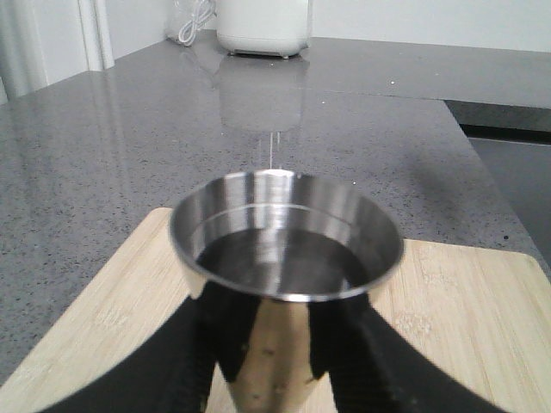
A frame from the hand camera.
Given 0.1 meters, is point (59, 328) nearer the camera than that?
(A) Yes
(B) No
B
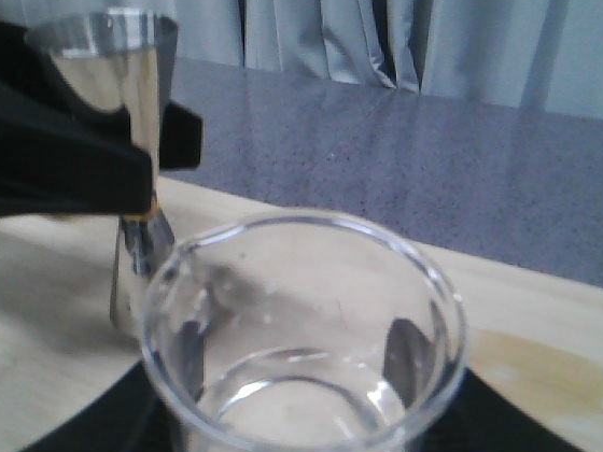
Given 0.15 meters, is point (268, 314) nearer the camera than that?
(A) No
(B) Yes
B
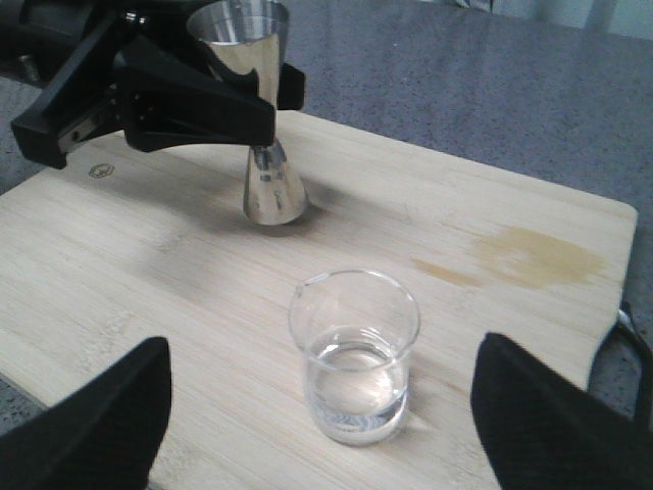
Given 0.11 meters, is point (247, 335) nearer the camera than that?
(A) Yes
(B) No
B
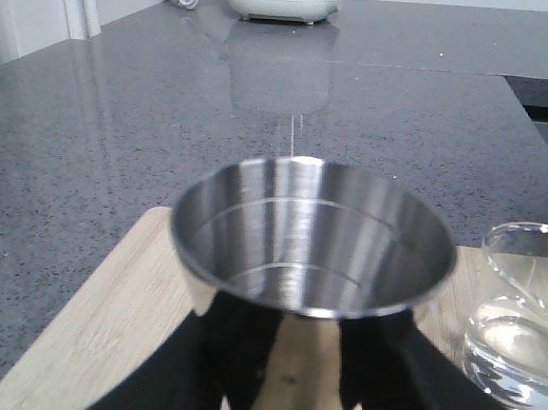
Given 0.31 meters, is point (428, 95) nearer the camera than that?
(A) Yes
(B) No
B
